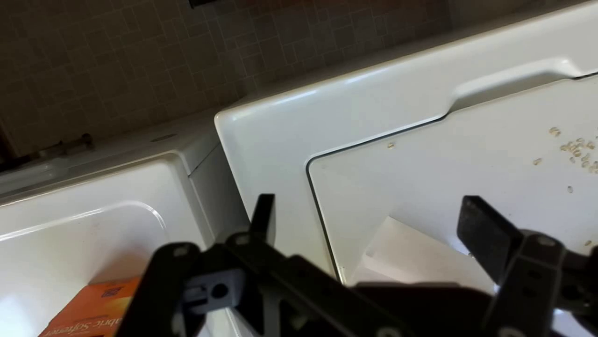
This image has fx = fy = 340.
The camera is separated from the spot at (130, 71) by one hundred twenty-four centimetres.
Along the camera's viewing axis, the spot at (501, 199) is forty-three centimetres out.
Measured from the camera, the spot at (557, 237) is forty-four centimetres away.
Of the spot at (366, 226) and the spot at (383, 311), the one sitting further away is the spot at (366, 226).
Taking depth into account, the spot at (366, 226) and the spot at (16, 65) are one hundred forty-two centimetres apart.
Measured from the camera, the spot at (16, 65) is one hundred twenty-two centimetres away.
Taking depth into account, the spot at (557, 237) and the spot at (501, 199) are ten centimetres apart.
